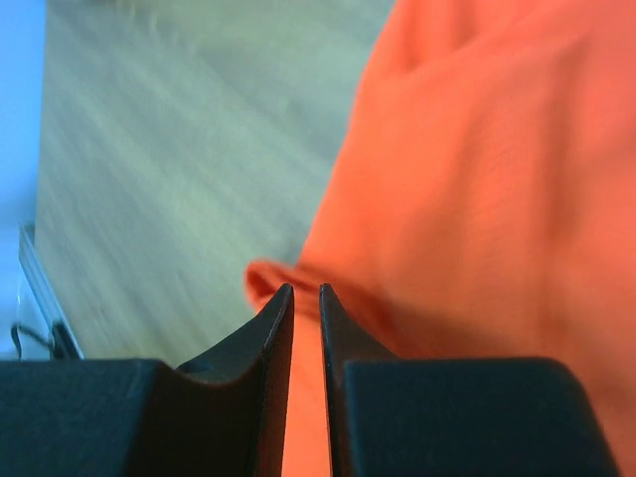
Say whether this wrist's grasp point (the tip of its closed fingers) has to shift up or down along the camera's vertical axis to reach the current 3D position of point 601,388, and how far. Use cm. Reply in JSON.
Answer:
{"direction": "down", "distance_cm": 2.3}

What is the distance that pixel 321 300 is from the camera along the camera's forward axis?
0.128 m

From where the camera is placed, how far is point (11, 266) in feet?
2.037

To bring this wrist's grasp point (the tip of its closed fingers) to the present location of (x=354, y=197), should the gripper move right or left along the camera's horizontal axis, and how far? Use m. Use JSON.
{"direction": "right", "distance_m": 0.020}

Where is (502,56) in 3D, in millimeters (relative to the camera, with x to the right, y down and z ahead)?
(57, -58, 120)

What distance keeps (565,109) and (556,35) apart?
0.070 feet

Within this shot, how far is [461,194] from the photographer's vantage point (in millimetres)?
133

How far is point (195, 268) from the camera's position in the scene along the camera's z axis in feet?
0.885

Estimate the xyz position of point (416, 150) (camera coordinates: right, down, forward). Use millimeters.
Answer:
(35, -33, 144)

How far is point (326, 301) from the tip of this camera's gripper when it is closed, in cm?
2.6

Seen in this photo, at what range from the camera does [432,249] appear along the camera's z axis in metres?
0.143

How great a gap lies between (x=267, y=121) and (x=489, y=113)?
0.117 metres

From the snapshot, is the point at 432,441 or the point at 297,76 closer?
the point at 432,441

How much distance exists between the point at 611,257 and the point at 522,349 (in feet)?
0.127

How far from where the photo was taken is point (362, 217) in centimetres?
16.5

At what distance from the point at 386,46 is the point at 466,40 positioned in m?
0.033

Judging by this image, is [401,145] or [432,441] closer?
[432,441]

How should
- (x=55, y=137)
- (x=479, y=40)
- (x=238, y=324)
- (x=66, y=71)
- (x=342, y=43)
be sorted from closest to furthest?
(x=479, y=40), (x=342, y=43), (x=238, y=324), (x=66, y=71), (x=55, y=137)

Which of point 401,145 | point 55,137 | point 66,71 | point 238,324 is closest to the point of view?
point 401,145

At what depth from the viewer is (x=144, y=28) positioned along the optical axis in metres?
0.284

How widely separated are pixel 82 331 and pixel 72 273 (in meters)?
0.069

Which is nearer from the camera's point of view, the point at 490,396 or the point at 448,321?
the point at 490,396

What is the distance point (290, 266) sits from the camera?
0.673 feet

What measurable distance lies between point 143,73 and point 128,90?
29 millimetres

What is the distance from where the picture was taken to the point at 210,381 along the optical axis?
6.3 centimetres

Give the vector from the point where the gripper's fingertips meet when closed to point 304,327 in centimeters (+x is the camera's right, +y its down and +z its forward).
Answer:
(-0.2, 2.2, 3.9)

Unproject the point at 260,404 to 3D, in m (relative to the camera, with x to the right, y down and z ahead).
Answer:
(-0.011, 0.031, 0.073)
